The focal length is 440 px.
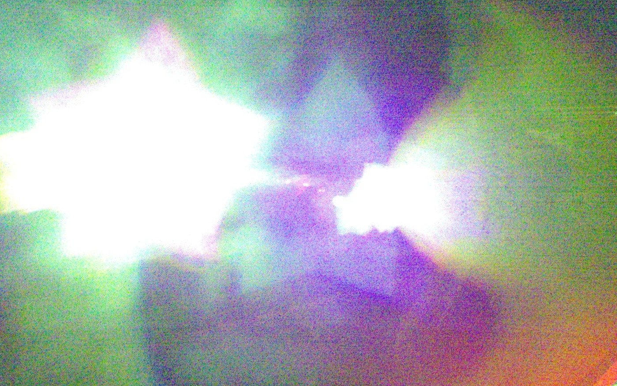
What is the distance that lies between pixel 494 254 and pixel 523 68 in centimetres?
3946

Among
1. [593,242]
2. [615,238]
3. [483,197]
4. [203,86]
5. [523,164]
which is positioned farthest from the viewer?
[203,86]

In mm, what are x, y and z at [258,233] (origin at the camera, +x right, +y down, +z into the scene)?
(-1209, 933, 10553)

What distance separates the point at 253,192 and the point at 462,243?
613 centimetres

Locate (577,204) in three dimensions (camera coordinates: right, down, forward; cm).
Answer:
(1491, 59, 2615)

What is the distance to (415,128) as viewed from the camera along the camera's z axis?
133 ft

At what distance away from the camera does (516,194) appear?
1065 inches

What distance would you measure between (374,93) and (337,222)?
30970 mm

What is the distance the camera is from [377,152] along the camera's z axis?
41.6m

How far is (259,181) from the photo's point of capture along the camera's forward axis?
16220mm

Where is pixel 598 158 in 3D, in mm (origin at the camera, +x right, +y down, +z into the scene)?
(24424, -2911, 39721)

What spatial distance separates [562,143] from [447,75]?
41.8 feet

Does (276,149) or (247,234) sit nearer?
(247,234)

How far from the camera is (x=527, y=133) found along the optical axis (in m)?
44.0

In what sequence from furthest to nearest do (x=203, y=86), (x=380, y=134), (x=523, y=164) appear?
1. (x=203, y=86)
2. (x=380, y=134)
3. (x=523, y=164)

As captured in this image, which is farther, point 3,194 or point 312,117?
point 312,117

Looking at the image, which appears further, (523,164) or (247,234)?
(523,164)

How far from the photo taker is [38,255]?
7046 mm

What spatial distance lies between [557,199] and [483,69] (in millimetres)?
17693

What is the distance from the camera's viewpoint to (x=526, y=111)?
152 ft

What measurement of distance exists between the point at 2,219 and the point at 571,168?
39482 millimetres

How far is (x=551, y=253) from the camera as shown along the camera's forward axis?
9.30m

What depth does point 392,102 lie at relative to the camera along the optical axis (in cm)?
4051
